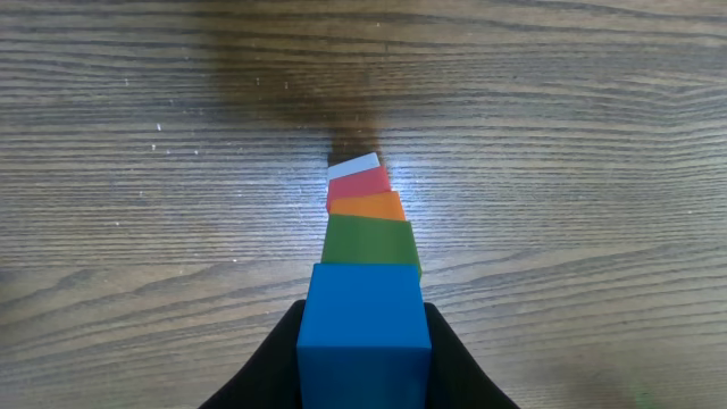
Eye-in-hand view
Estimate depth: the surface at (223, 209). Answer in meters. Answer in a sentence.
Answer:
The distance between the lens and the surface at (223, 209) is 0.198 m.
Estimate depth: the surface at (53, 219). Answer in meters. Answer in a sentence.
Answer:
The distance between the lens and the surface at (53, 219) is 0.197 m.
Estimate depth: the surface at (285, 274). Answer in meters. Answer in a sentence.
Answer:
The distance between the lens and the surface at (285, 274) is 0.217 m.
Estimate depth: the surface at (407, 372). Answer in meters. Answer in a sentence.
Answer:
The distance between the lens and the surface at (407, 372) is 0.070 m.
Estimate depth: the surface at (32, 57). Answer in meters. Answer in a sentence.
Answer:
The distance between the lens and the surface at (32, 57) is 0.164 m.
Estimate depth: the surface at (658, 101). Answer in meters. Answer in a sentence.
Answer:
The distance between the lens and the surface at (658, 101) is 0.183 m.
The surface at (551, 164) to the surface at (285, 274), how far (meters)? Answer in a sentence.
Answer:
The actual distance between the surface at (551, 164) and the surface at (285, 274) is close to 0.158 m.
